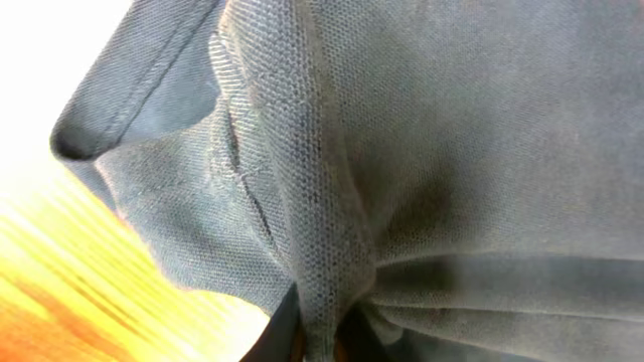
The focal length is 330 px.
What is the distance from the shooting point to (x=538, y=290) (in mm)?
168

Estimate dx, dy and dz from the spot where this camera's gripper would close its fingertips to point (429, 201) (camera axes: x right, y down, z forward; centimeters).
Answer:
(4.9, -2.5, 5.2)

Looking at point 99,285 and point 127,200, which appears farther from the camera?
point 99,285

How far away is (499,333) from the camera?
18.6 cm

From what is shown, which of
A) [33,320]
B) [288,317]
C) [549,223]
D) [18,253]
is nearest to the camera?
[288,317]

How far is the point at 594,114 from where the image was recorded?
13.5 cm

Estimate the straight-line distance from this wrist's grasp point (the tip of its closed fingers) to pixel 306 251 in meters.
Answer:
0.022

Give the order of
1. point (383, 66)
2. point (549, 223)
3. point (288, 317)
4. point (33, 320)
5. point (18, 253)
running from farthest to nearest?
point (33, 320) > point (18, 253) > point (549, 223) > point (383, 66) > point (288, 317)

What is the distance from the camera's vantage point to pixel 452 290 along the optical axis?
0.167m

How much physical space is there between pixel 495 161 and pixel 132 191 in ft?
0.484

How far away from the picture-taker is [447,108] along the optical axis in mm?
132

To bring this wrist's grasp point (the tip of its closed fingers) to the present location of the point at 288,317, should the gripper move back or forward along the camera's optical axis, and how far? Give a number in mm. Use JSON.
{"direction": "back", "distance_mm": 25}

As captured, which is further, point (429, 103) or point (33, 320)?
point (33, 320)

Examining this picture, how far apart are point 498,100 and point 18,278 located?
0.873ft

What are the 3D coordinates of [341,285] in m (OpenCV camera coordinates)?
(0.005, 0.027, 0.085)

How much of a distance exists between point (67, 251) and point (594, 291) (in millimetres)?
281

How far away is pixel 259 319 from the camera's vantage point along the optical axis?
20.4 centimetres

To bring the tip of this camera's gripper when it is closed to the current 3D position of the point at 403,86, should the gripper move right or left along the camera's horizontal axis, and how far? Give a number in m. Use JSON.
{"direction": "right", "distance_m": 0.031}

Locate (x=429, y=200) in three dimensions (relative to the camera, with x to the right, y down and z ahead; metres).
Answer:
(0.048, 0.009, 0.147)

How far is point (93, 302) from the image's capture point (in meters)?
0.195

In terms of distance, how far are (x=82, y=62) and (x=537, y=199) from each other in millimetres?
206

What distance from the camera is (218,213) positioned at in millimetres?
116

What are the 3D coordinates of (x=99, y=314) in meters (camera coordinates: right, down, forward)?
(-0.139, 0.082, 0.200)

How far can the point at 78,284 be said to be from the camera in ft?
0.617

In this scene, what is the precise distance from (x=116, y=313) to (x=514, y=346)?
0.791 feet

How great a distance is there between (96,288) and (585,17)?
10.66 inches

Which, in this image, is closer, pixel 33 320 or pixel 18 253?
pixel 18 253
